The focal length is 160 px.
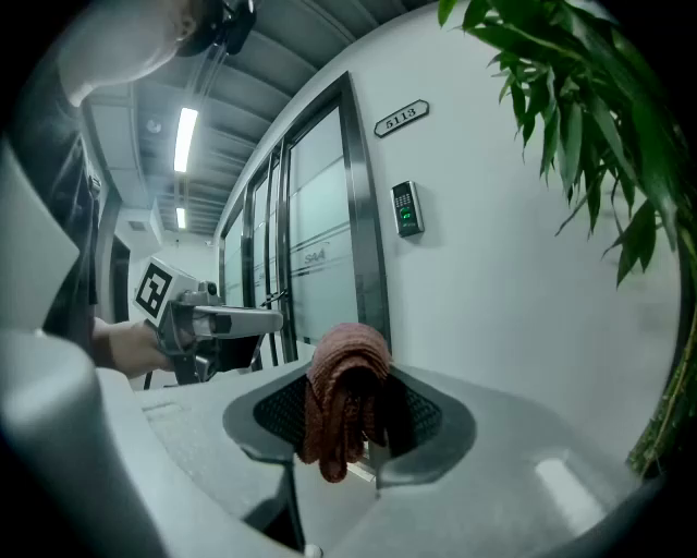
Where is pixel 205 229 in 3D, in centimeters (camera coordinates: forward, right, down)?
(386.0, -427.1, -147.5)

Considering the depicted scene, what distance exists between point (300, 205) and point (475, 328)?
3.930ft

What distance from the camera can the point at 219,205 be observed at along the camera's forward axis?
123.81 inches

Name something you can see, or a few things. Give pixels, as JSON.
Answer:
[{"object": "folded reddish-brown knitted cloth", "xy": [343, 420]}]

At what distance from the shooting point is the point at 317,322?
940 mm

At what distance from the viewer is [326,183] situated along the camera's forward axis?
0.914m

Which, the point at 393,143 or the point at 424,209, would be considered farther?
the point at 393,143

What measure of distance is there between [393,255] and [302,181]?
974 millimetres

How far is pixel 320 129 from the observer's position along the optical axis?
996 mm

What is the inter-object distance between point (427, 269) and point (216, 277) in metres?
4.588

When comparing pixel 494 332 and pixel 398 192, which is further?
pixel 398 192

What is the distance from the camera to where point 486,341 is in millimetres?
365

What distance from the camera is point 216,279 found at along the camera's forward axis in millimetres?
3415

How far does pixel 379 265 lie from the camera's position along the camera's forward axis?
578mm

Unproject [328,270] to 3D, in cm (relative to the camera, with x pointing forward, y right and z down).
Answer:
(88.2, -11.4, -4.5)

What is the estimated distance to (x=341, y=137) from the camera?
84.2 cm

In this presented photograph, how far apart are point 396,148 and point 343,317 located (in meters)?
0.793

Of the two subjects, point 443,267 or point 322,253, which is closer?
point 443,267
